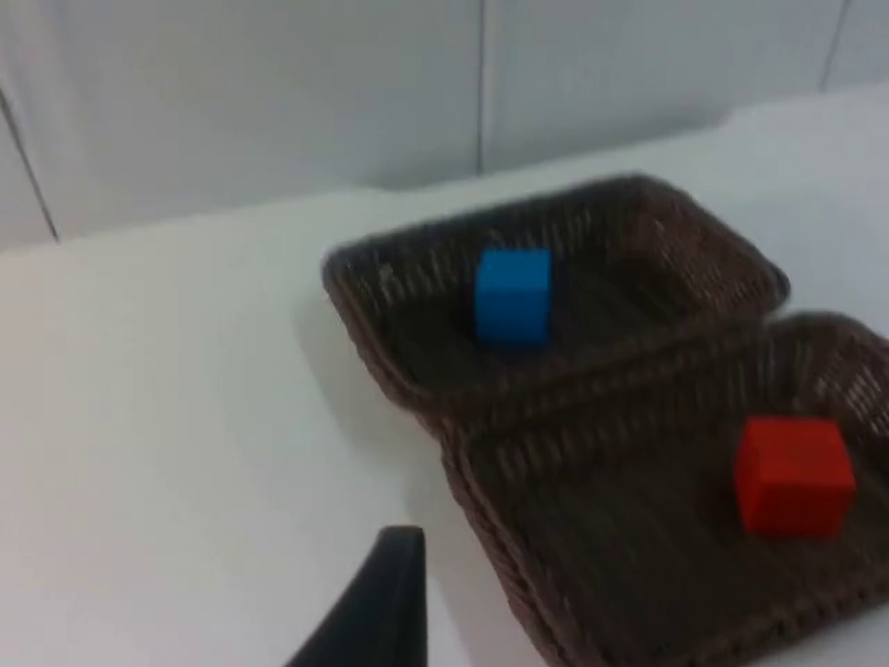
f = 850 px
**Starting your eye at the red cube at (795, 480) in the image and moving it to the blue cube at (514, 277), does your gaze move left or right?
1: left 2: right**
1

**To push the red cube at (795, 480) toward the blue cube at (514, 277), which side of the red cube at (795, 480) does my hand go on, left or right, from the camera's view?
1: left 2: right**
2

